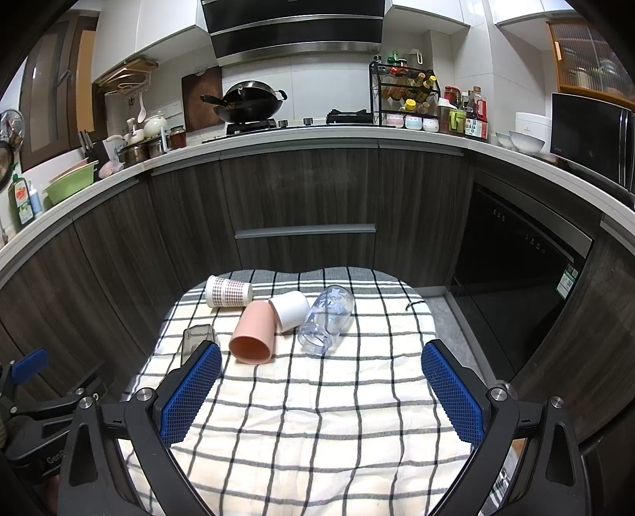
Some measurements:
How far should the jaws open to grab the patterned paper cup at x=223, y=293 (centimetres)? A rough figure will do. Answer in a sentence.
The estimated width of the patterned paper cup at x=223, y=293 is 6 cm.
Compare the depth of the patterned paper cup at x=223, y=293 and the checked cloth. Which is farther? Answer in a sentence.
In terms of distance to the camera, between the patterned paper cup at x=223, y=293 and the checked cloth the larger belongs to the patterned paper cup.
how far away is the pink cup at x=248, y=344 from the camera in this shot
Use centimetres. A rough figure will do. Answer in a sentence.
The range from the camera to the pink cup at x=248, y=344 is 41 cm.
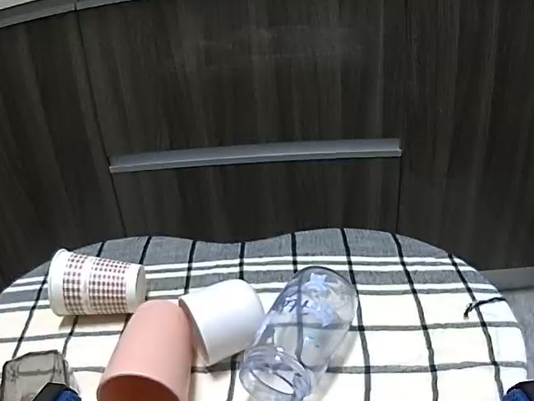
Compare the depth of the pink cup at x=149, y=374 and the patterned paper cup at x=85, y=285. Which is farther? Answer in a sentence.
In terms of distance to the camera, between the pink cup at x=149, y=374 and the patterned paper cup at x=85, y=285 the larger belongs to the patterned paper cup.
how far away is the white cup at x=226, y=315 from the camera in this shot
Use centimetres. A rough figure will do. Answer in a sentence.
The range from the camera to the white cup at x=226, y=315 is 44 cm.
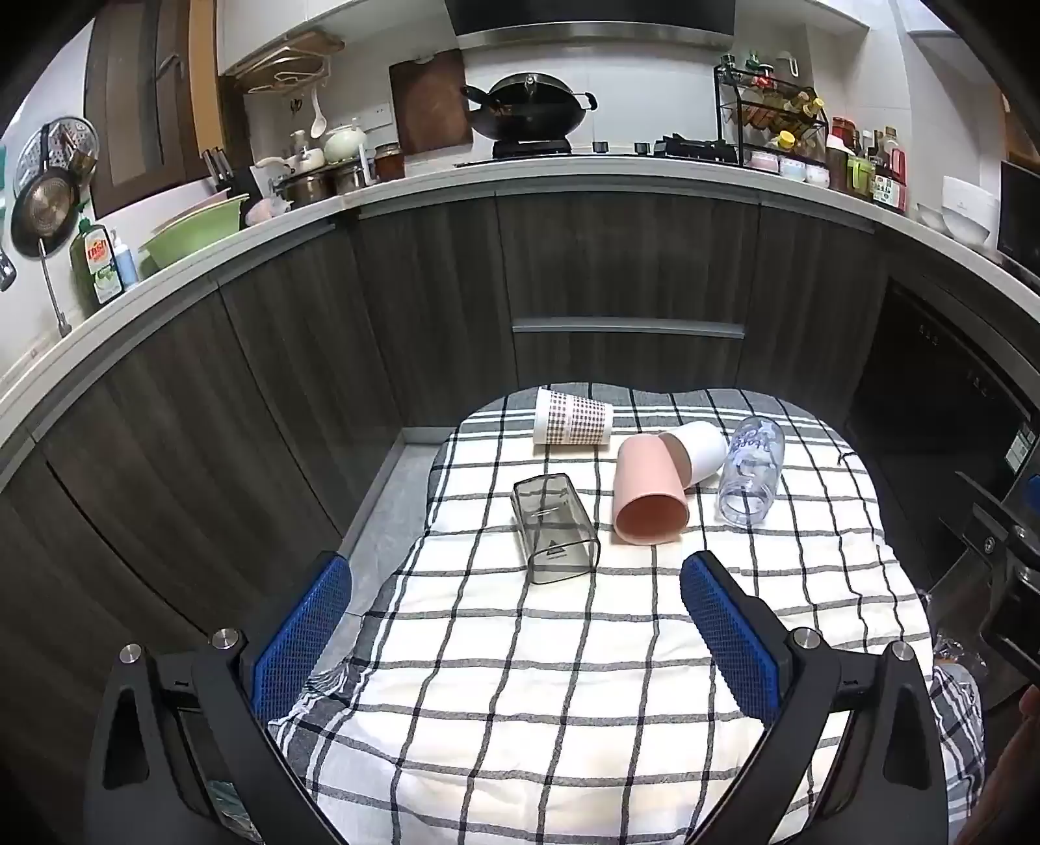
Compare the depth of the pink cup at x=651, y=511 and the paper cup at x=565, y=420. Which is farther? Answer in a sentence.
In terms of distance to the camera, between the pink cup at x=651, y=511 and the paper cup at x=565, y=420 the larger belongs to the paper cup.
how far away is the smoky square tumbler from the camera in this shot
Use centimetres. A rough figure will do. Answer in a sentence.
The range from the camera to the smoky square tumbler is 39 cm.
